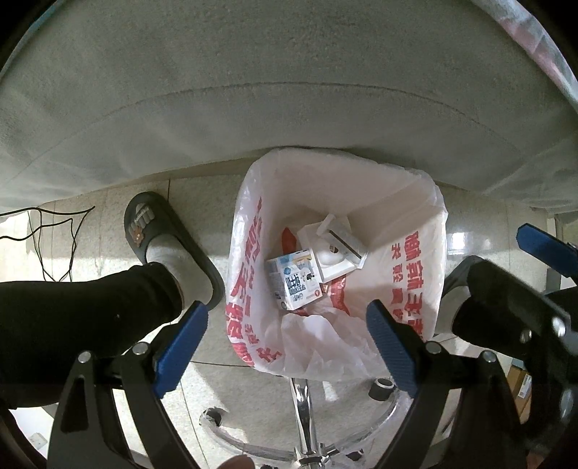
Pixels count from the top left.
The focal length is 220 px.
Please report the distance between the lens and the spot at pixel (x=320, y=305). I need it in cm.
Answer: Approx. 37.5 cm.
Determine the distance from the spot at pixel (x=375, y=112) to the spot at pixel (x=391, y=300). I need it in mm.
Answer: Approx. 260 mm.
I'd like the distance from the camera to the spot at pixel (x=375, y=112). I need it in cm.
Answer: Approx. 11.4 cm.
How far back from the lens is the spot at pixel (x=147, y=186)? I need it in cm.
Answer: Approx. 41.7 cm.
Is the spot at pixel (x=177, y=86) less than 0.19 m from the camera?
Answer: Yes.
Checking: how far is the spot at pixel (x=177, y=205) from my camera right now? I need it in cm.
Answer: Approx. 41.8 cm.
